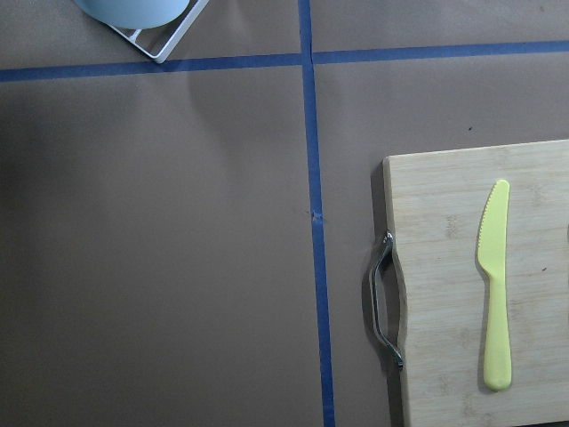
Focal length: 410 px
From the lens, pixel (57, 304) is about 0.336 m away.
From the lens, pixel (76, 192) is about 0.335 m away.
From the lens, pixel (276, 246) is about 0.345 m away.
